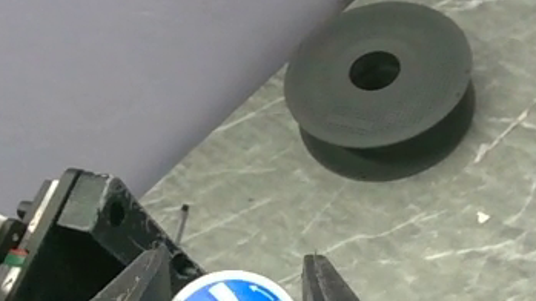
For a person standing where the camera is and facing the same way, which hand, left or right, is nearer to the black round disc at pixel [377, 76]?

right

If the robot grabbed at the view's centre and missed the black round disc, which way should the next attempt move, left or right?

right

